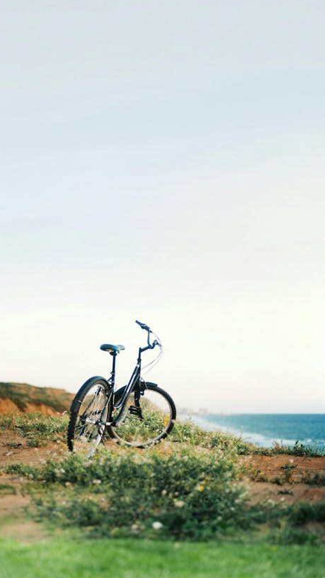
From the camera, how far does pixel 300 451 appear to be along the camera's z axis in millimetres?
12388

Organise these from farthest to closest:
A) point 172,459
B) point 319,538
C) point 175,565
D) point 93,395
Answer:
point 93,395, point 172,459, point 319,538, point 175,565

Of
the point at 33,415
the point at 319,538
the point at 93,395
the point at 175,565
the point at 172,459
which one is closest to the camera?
the point at 175,565

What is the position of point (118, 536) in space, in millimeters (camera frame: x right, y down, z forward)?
(-413, 2343, 5914)

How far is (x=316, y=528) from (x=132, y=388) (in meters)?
5.36

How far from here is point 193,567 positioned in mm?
4990

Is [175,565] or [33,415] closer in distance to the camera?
[175,565]

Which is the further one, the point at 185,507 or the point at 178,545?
the point at 185,507

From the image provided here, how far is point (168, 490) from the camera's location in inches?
284

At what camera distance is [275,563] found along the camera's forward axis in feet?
16.9

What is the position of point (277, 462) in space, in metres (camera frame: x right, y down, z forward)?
(2.05, 3.10, 11.18)

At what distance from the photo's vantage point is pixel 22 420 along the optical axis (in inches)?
603

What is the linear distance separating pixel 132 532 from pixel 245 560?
4.02 ft

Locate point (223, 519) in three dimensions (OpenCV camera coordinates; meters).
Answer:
(0.62, 2.35, 6.37)

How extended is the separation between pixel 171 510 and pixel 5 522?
1.78m

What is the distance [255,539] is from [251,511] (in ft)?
2.89

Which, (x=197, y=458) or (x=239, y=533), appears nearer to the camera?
(x=239, y=533)

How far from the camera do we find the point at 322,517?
665 cm

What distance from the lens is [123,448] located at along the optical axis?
1077 cm

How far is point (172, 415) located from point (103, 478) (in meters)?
3.65

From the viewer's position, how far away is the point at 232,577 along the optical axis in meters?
4.82

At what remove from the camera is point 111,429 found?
10879 mm

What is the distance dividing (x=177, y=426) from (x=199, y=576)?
8.22 meters
